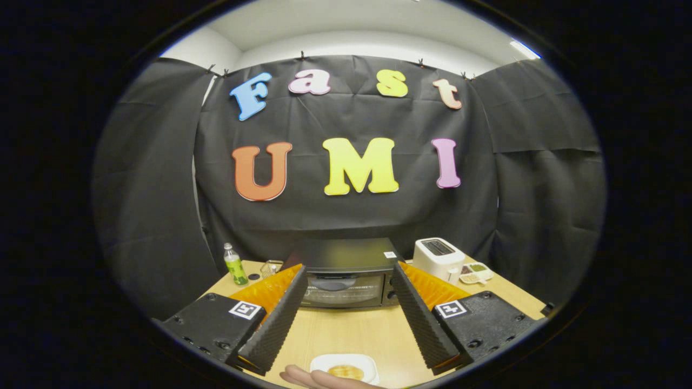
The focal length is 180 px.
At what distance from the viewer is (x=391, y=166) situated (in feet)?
2.768

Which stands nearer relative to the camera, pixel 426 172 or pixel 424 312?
pixel 424 312

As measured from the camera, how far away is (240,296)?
3.08 inches

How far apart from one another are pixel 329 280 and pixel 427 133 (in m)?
0.944

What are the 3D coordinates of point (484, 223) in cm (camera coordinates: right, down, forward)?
(83.1, 15.4, 86.1)

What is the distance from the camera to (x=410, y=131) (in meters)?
0.860

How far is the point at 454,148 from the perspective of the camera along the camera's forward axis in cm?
84.8

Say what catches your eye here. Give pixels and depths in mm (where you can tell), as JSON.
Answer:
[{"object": "green-labelled bottle", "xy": [236, 264], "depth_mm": 494}, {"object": "small clear container", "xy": [270, 267]}, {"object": "white slot toaster", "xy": [437, 259], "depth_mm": 457}, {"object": "desk", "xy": [346, 334]}, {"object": "small white plate", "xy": [325, 362]}, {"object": "toaster oven", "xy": [344, 275], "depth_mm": 389}]

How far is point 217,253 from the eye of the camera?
0.748 m

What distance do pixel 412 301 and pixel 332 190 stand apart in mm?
747

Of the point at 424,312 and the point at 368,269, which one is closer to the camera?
the point at 424,312

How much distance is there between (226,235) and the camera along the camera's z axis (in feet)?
2.491

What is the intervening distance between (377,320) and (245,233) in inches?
28.62

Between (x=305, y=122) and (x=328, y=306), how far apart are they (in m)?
0.912

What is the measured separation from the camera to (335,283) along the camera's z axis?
369mm

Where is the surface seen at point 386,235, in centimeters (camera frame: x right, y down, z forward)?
(17.3, 18.2, 81.0)

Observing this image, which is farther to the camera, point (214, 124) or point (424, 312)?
point (214, 124)

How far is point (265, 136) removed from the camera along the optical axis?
78.4cm
